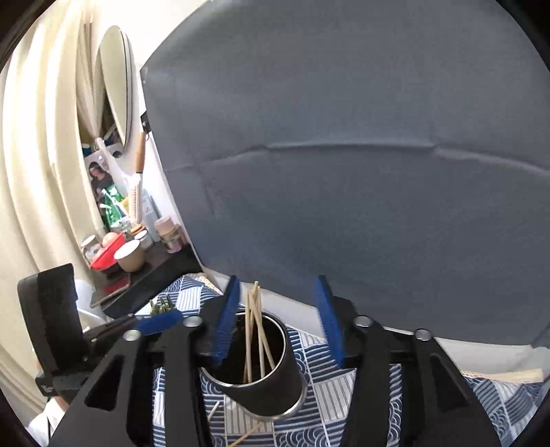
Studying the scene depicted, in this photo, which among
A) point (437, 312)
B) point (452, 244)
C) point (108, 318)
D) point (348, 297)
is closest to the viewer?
point (452, 244)

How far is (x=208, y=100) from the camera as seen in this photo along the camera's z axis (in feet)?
0.960

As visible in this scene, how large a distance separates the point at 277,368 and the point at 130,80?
2.429ft

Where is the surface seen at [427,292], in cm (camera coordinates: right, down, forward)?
(21.9, 9.0, 23.3)

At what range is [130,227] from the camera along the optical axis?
28.16 inches

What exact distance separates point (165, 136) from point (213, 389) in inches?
21.39

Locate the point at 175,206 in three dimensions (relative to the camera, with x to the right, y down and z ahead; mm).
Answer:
(-286, -66, 566)

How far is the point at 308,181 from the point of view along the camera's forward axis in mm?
268

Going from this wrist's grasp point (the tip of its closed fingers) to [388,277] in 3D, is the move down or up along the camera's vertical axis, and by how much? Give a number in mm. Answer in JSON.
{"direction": "down", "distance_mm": 33}

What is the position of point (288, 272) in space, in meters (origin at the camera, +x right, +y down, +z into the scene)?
(0.027, 0.082, 0.394)

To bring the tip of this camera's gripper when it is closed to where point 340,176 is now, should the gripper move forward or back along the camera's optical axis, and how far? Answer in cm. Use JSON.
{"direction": "forward", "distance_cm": 10.9}

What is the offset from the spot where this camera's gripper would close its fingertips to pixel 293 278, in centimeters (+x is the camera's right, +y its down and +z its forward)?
(3.6, 5.7, 26.4)

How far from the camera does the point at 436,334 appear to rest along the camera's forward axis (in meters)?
0.251

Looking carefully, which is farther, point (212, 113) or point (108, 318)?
point (108, 318)

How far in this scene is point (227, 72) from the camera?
24.6 centimetres

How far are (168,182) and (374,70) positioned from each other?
538 millimetres

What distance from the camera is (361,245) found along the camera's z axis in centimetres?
26.8

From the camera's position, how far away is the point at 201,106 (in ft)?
1.014

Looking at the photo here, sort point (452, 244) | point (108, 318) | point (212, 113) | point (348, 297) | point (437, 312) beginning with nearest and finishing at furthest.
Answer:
point (452, 244) < point (437, 312) < point (212, 113) < point (348, 297) < point (108, 318)

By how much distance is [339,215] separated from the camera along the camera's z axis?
0.877 feet

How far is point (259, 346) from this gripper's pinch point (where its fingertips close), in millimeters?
148

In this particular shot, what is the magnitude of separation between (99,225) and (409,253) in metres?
1.245

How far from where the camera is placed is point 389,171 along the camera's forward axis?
0.200 meters

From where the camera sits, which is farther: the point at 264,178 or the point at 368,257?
the point at 264,178

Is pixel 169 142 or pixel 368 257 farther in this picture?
pixel 169 142

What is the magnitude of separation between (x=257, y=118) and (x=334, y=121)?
0.110 meters

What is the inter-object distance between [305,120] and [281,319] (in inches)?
15.89
